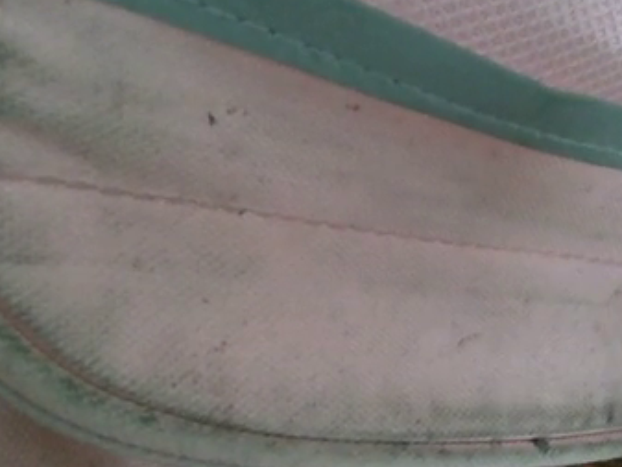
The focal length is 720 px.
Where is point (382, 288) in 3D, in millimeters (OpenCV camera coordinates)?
(10, 8, 98)

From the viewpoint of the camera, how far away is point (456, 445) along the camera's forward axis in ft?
0.33

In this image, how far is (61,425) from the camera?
0.275ft

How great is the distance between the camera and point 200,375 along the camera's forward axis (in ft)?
0.29

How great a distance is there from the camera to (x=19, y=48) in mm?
74

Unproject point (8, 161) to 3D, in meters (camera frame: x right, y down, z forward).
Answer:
(-0.031, -0.007, 0.077)

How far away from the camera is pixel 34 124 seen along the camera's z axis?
0.08 meters

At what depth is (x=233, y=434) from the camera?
8.8 cm

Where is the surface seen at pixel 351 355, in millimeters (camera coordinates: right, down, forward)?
(6, 16, 95)

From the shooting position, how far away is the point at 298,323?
9.3 centimetres

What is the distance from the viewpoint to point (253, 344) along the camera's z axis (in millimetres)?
90

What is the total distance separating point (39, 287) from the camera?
0.08 m
